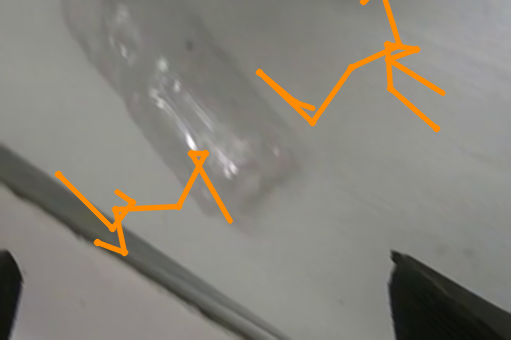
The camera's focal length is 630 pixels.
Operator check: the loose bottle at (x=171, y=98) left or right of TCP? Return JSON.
{"estimate": "left"}
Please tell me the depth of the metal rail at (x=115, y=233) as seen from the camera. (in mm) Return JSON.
{"estimate_mm": 455}
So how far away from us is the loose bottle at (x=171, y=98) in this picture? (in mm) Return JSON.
{"estimate_mm": 364}
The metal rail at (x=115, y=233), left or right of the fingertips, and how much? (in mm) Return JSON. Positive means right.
{"right_mm": -77}
